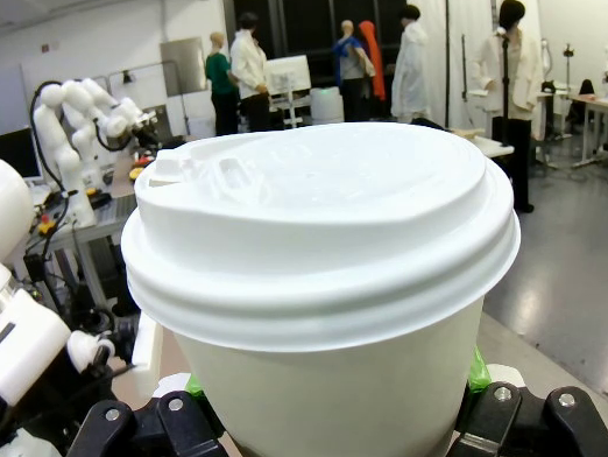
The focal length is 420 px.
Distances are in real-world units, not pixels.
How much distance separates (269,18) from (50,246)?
5348mm

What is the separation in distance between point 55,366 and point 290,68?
507.0cm

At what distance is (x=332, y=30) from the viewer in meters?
6.392

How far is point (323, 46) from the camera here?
21.089 feet

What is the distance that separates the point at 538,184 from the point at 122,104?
373.0cm

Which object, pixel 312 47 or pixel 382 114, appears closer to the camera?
pixel 382 114

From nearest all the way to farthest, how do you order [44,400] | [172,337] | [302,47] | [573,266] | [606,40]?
[44,400] < [172,337] < [573,266] < [606,40] < [302,47]

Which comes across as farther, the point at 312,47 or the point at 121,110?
the point at 312,47

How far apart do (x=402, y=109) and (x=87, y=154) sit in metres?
2.563

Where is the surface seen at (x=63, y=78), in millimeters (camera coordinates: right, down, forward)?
(-3493, -2143, 5210)

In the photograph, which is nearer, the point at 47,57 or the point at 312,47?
the point at 47,57

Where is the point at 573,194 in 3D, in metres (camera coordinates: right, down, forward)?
(2.559, -0.325, 3.477)

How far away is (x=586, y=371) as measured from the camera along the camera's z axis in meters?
1.610

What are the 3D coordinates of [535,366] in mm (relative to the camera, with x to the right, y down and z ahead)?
(1076, 651, 1716)

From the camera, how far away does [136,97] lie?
18.736ft

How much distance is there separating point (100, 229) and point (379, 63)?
4719 mm

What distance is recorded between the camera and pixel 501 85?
8.561 ft

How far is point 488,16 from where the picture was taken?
147.64 inches

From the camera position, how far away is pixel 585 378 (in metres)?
1.577

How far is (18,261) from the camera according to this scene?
198.3 centimetres

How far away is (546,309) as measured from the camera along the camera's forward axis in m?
2.085

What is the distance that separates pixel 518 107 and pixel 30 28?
6209 mm

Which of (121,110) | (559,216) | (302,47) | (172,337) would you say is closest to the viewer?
(172,337)
